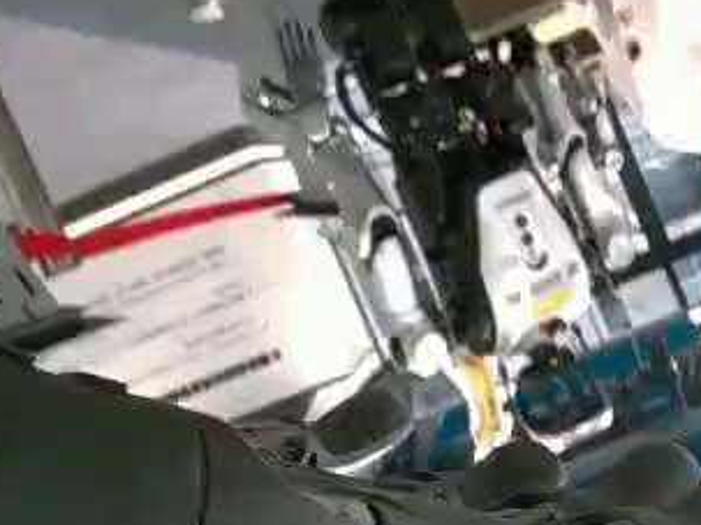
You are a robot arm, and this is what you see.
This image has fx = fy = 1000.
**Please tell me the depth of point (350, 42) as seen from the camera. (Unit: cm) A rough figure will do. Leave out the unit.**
229

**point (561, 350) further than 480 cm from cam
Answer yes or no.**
no

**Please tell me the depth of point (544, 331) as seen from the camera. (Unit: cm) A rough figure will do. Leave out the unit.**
232

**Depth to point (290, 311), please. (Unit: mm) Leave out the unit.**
8179

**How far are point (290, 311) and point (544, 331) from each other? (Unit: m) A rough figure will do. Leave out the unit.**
5.93

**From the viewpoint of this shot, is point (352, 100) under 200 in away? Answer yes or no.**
yes

